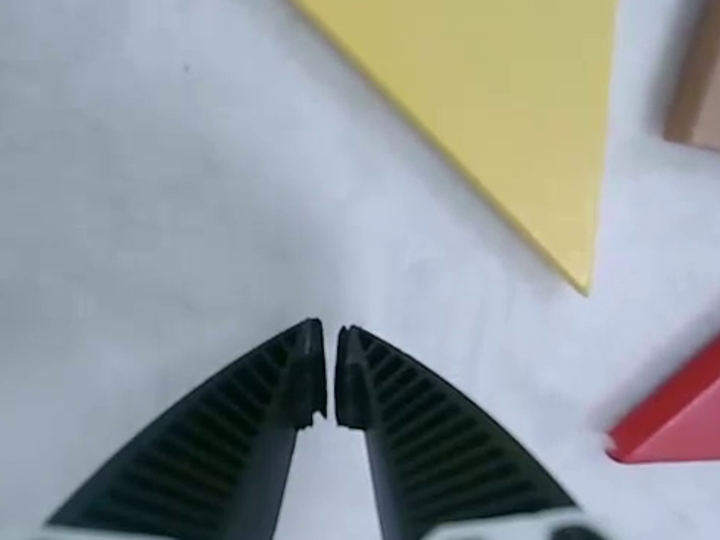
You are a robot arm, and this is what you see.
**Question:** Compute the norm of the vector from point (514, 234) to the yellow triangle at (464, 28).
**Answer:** 0.039 metres

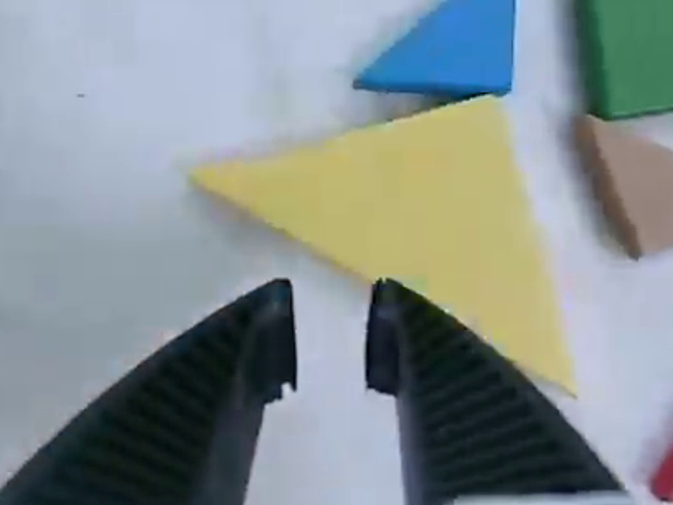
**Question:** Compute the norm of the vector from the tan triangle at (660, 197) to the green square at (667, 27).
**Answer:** 0.036 metres

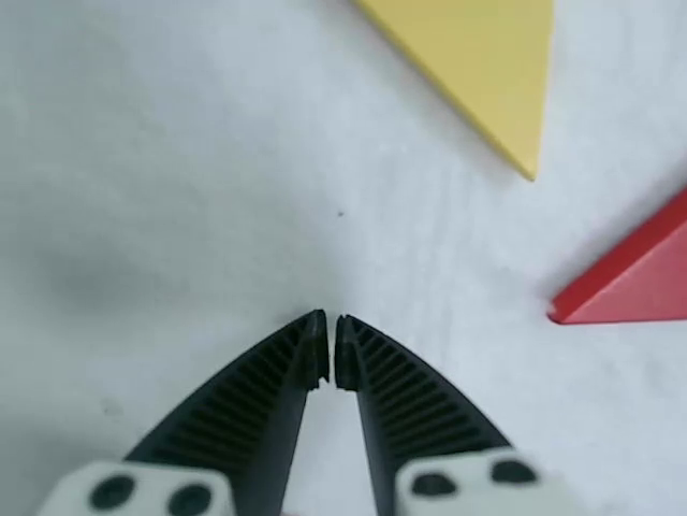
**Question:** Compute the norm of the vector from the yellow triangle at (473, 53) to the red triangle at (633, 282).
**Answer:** 0.063 metres

